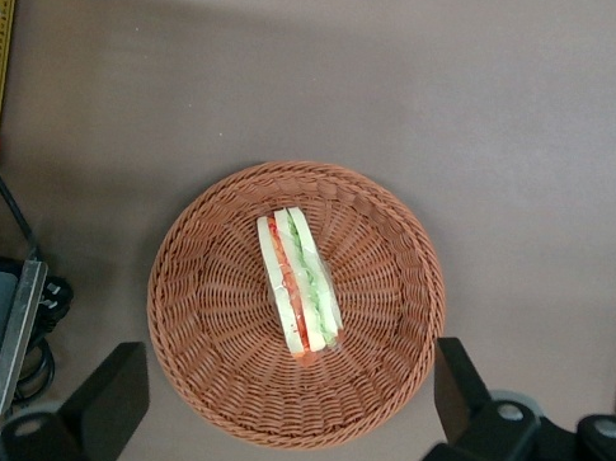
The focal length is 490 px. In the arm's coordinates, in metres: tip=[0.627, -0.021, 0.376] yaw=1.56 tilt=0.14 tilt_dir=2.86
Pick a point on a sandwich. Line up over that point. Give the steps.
Sandwich: pixel (300, 282)
Spot straight below the gripper: (333, 219)
Error right in the image: about -0.030 m
Error up in the image: about -0.048 m
Image right, in the arm's axes = (cos(yaw), sin(yaw)) = (cos(1.56), sin(1.56)) = (0.011, 1.000)
Image up, in the arm's axes = (-sin(yaw), cos(yaw)) = (-1.000, 0.011)
Move = error right * image right + error up * image up = -0.030 * (0.011, 1.000) + (-0.048) * (-1.000, 0.011) = (0.048, -0.031) m
Goal = tip + move = (0.627, -0.021) + (0.048, -0.031) = (0.675, -0.052) m
Length of the move = sqrt(0.048^2 + (-0.031)^2) = 0.057 m
Already lined up (within 0.02 m)? 0.057 >= 0.02, so no
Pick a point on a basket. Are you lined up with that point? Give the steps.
Basket: pixel (219, 342)
Spot straight below the gripper: (333, 219)
Error right in the image: about -0.126 m
Error up in the image: about -0.130 m
Image right, in the arm's axes = (cos(yaw), sin(yaw)) = (cos(1.56), sin(1.56)) = (0.011, 1.000)
Image up, in the arm's axes = (-sin(yaw), cos(yaw)) = (-1.000, 0.011)
Move = error right * image right + error up * image up = -0.126 * (0.011, 1.000) + (-0.130) * (-1.000, 0.011) = (0.129, -0.127) m
Goal = tip + move = (0.627, -0.021) + (0.129, -0.127) = (0.756, -0.148) m
Length of the move = sqrt(0.129^2 + (-0.127)^2) = 0.181 m
Lined up (within 0.02 m)? 0.181 >= 0.02, so no
